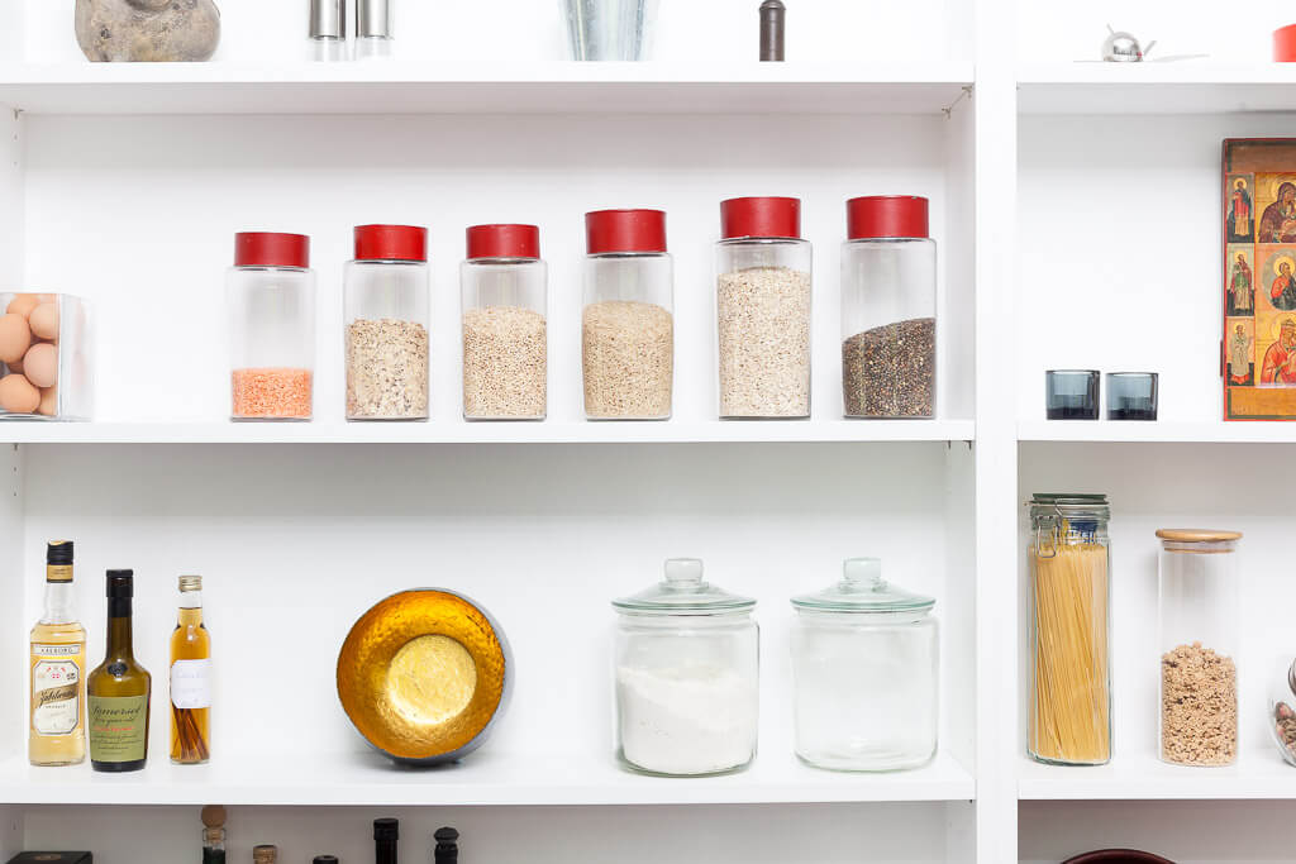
Measured in 3D, the distance from the tall glass bottle at (58, 667) to the spot at pixel (1202, 342) is 145 cm.
The hammered brass bowl at (424, 676) and the red plastic lid at (885, 216) sit about 76 cm from each other.
The depth at the spot at pixel (835, 459) is 230 cm.
